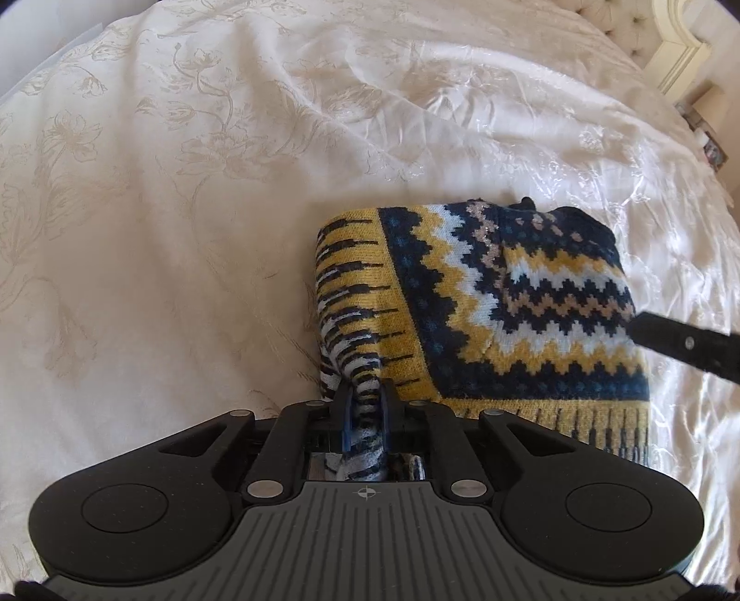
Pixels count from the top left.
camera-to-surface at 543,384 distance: 15.9 centimetres
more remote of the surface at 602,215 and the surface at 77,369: the surface at 602,215
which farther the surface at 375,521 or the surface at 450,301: the surface at 450,301
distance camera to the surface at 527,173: 26.9 centimetres
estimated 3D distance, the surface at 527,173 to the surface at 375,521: 30.5 centimetres
